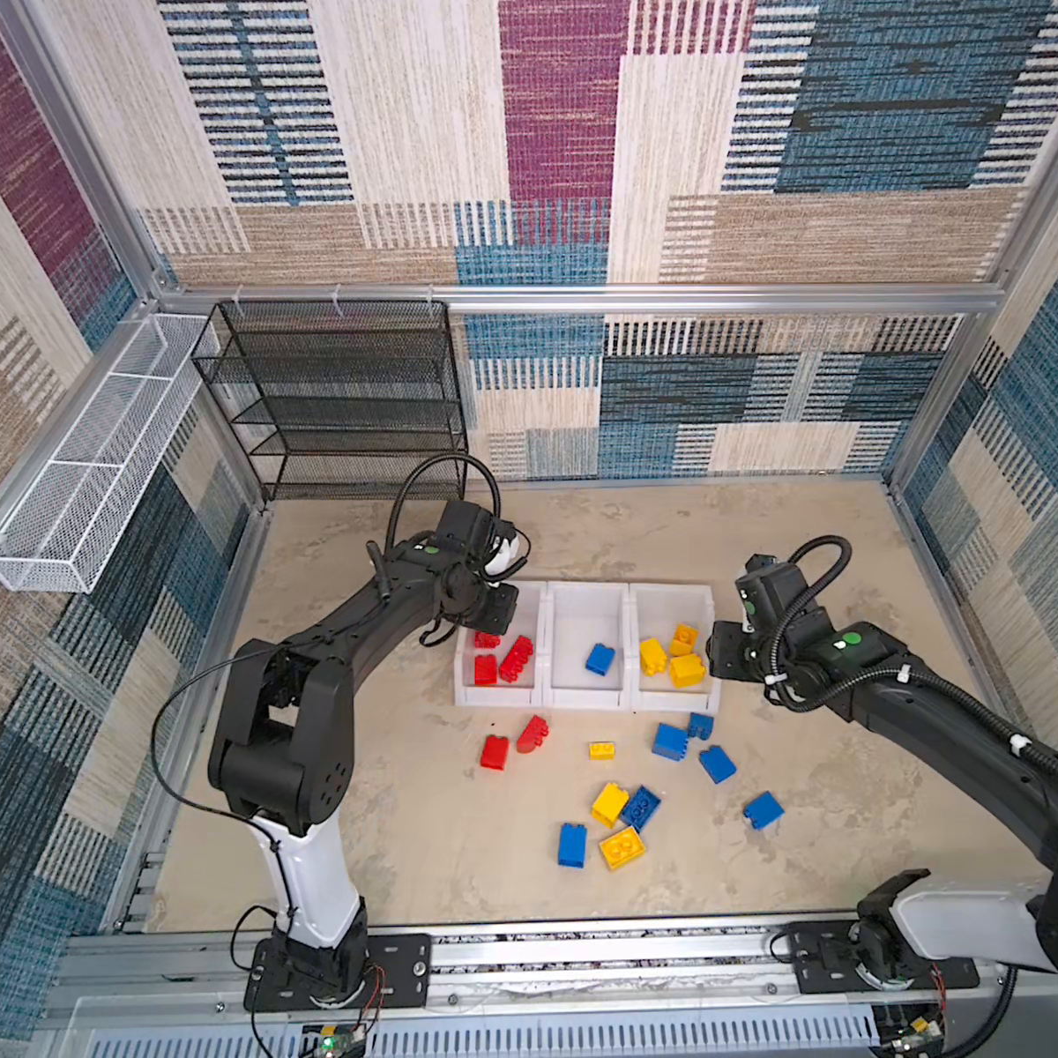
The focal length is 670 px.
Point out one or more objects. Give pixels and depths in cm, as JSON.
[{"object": "blue lego in bin", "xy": [599, 659], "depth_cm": 99.5}, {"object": "blue lego brick", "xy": [699, 725], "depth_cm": 90.9}, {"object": "red lego brick upright", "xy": [495, 751], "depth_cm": 92.2}, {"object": "red curved lego brick", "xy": [534, 733], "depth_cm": 90.4}, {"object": "yellow lego brick", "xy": [612, 800], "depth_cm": 84.5}, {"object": "blue lego brick", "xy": [763, 809], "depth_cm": 85.5}]
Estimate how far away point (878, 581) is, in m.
1.09
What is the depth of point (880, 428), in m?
1.19
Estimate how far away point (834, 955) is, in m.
0.75
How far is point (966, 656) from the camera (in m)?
1.05
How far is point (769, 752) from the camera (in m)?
0.91
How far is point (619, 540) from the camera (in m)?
1.16
